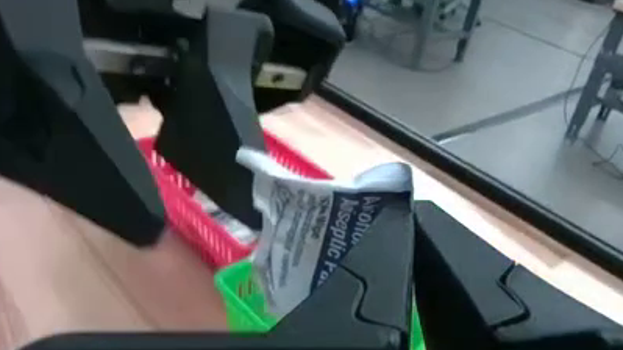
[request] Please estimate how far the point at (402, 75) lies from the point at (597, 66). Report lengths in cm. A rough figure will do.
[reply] 122 cm
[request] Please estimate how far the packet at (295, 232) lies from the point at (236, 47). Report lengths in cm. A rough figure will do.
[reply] 8 cm
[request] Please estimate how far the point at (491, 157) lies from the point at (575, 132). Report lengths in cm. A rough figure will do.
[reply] 81 cm
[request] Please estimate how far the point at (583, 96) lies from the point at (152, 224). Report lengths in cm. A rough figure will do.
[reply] 324 cm
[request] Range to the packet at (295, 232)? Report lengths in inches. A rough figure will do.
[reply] 5 in
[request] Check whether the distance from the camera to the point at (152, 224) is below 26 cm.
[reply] yes
